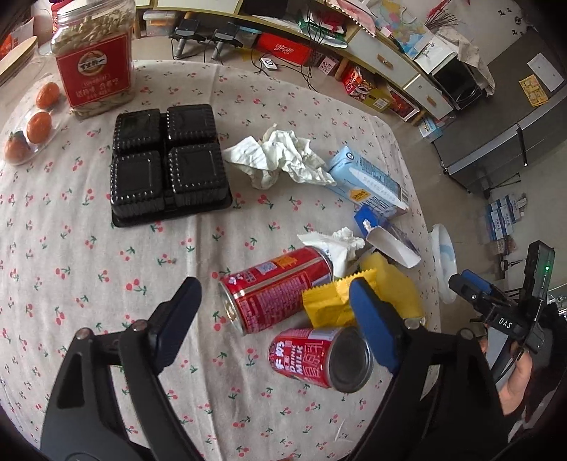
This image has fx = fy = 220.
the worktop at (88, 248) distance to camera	13.9 centimeters
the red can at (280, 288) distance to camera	15.2 centimeters
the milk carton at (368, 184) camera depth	23.5 centimeters
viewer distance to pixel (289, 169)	19.4 centimeters
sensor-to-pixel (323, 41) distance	72.6 centimeters
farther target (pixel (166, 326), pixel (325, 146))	pixel (325, 146)
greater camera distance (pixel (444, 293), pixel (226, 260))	pixel (444, 293)
